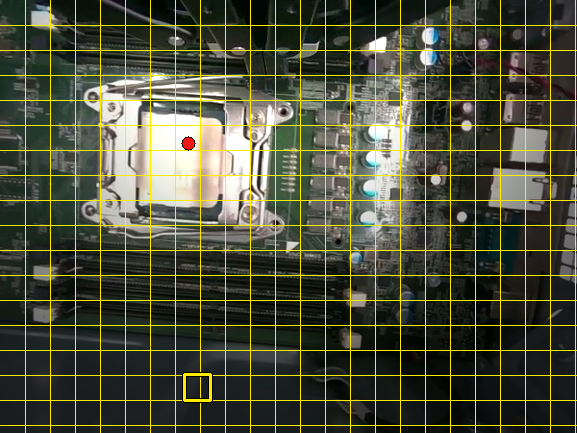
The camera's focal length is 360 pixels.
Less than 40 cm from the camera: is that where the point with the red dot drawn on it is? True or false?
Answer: True
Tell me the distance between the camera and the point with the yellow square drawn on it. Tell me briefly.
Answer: Roughly 15.4 cm from the viewpoint.
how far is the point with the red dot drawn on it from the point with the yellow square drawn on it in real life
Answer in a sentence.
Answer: They're about 11.2 cm apart.
